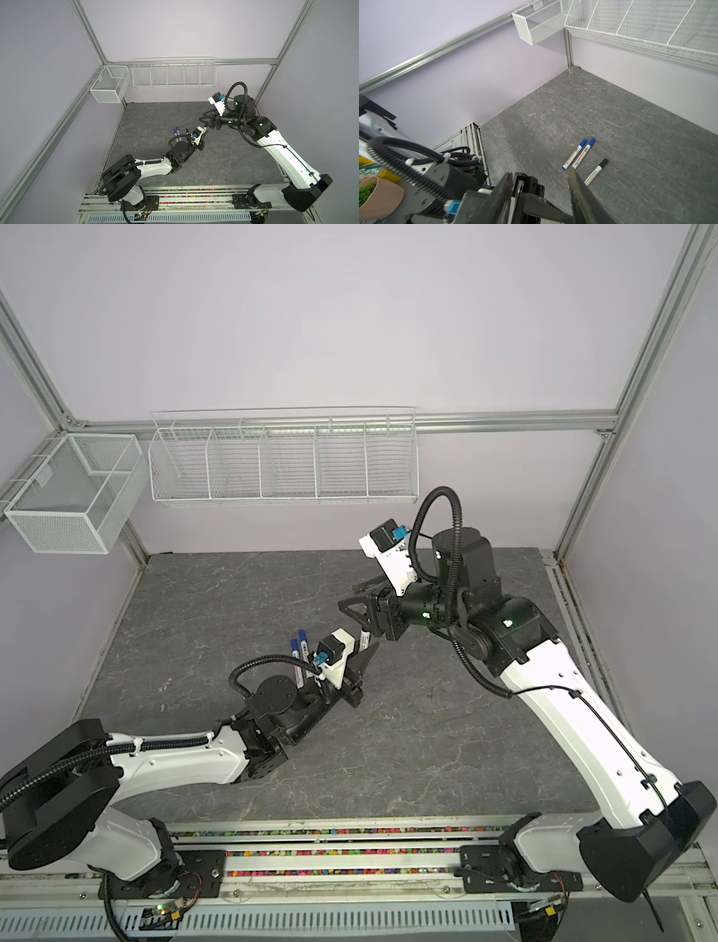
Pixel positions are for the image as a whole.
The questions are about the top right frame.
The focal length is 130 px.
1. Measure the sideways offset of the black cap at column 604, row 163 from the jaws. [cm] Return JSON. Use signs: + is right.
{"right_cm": 21.4}
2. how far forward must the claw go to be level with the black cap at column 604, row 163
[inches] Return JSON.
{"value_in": 9.2}
